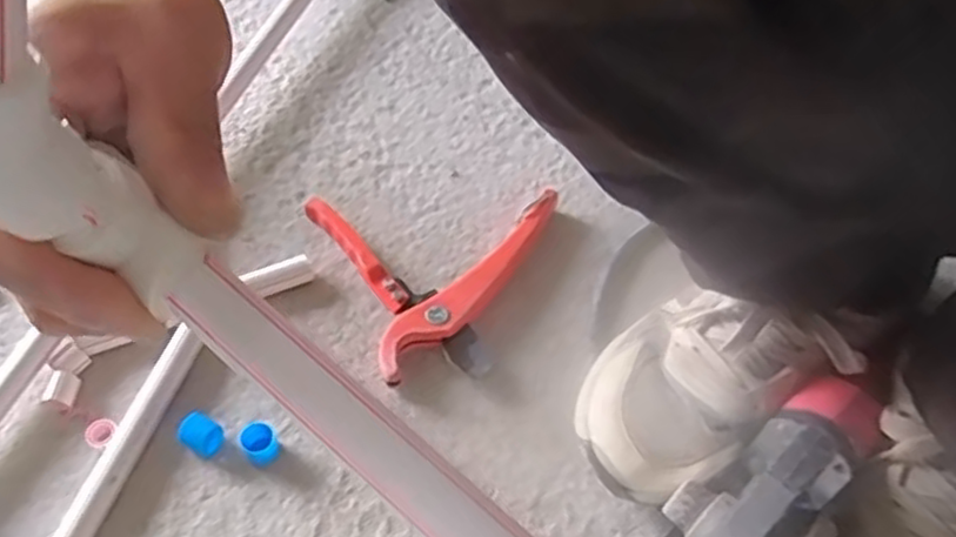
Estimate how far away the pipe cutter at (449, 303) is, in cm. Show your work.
Edge pixels: (303, 210), (555, 210)
Actual size parallel to the image plane ≈ 18.9 cm
Apparent size = 555 − 303 = 252 px
Focal length ≈ 780 px
Distance = focal length × actual size ÷ apparent size = 780 × 18.9 ÷ 252 = 58.5 cm
